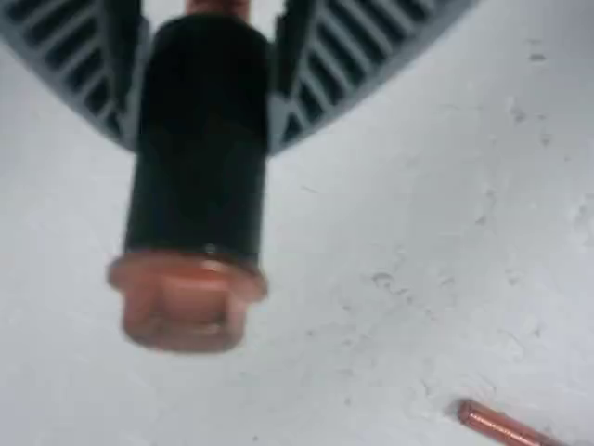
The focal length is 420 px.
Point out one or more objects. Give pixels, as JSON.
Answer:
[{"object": "loose copper bolt", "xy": [501, 423]}, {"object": "black sleeve", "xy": [197, 158]}]

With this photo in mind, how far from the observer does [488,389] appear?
217 millimetres
